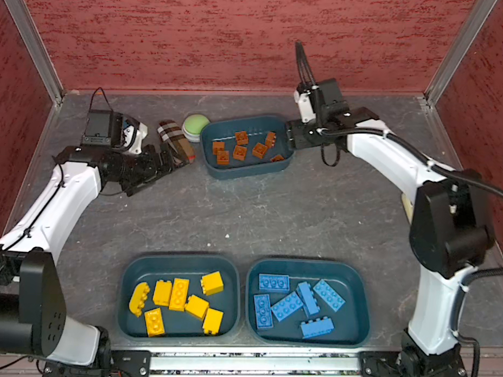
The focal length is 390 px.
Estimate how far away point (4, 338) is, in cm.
43.6
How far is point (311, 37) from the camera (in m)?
1.121
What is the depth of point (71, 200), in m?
0.538
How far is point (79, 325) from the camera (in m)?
0.597
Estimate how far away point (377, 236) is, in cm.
95.0
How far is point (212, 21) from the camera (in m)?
1.076
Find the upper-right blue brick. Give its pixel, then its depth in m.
(309, 301), 0.816 m
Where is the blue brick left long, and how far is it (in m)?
(262, 302), 0.844 m
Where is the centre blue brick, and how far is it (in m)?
(291, 304), 0.818 m
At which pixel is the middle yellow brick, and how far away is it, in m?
(196, 307), 0.809 m
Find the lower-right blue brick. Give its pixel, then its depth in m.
(335, 300), 0.836 m
